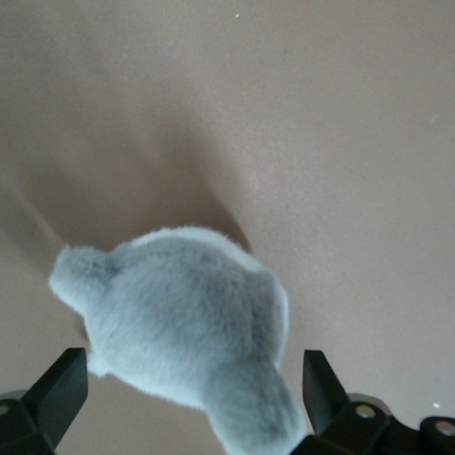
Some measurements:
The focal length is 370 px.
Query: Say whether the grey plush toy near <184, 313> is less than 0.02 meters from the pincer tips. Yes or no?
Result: No
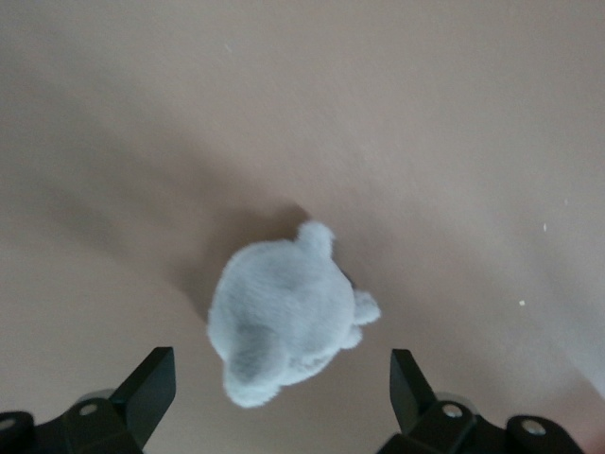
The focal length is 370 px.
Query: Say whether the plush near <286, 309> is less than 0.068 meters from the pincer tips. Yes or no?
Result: Yes
